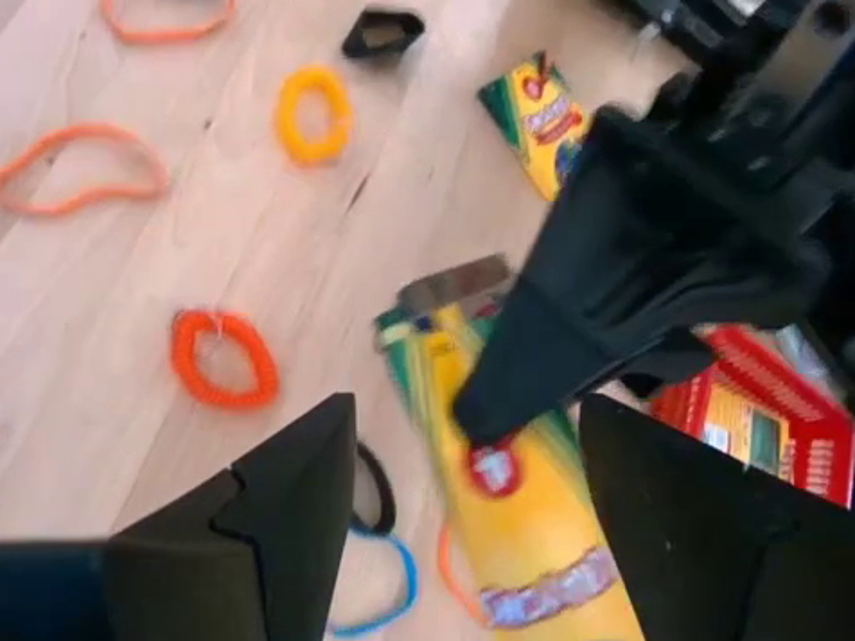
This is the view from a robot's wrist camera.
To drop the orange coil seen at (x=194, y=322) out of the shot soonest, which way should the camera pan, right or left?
Right
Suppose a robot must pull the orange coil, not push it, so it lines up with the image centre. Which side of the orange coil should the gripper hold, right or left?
Right
